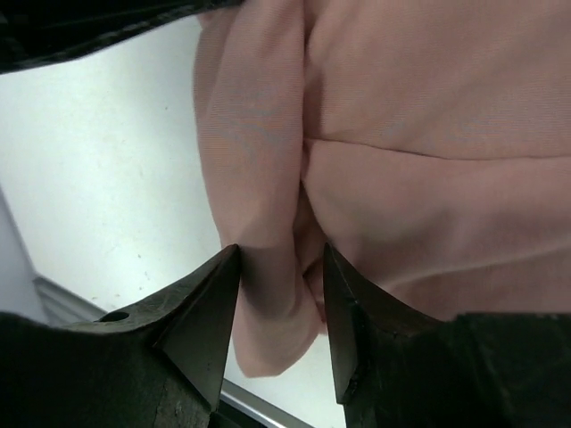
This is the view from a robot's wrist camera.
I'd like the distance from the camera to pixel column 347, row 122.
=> Roughly 13.3 centimetres.
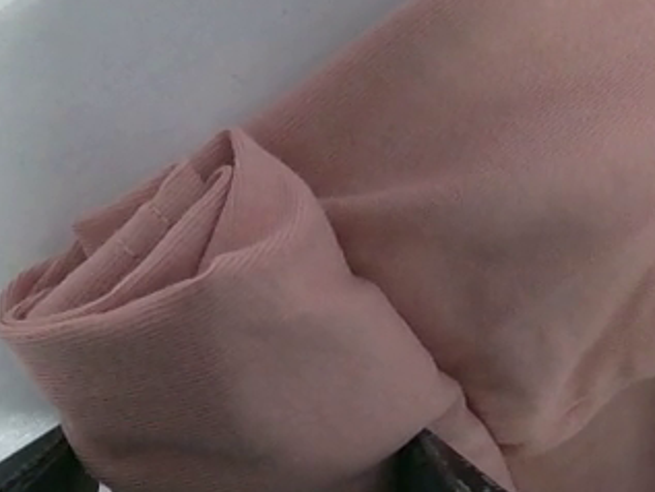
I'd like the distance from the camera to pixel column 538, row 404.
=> Roughly 16.0 centimetres.
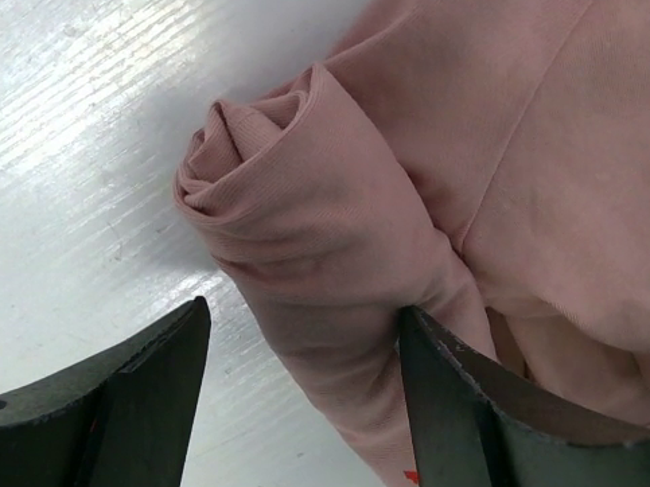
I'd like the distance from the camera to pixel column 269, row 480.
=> Roughly 20.8 centimetres.
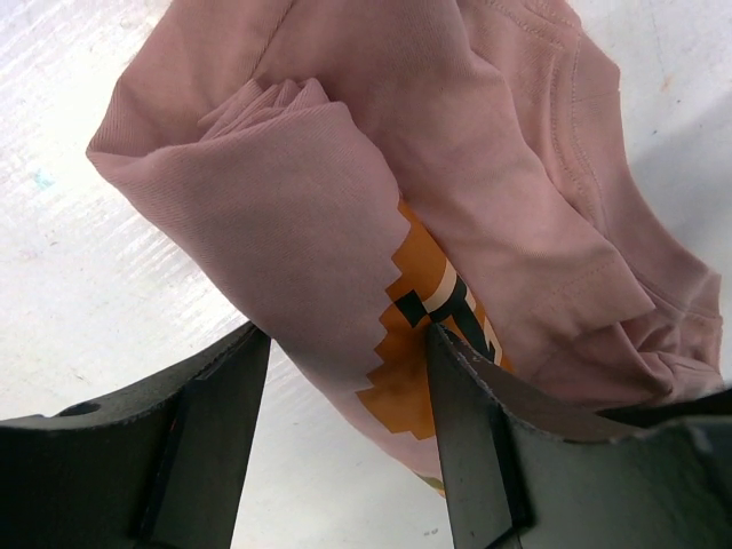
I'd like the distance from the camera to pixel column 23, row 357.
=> Roughly 17.3 centimetres.
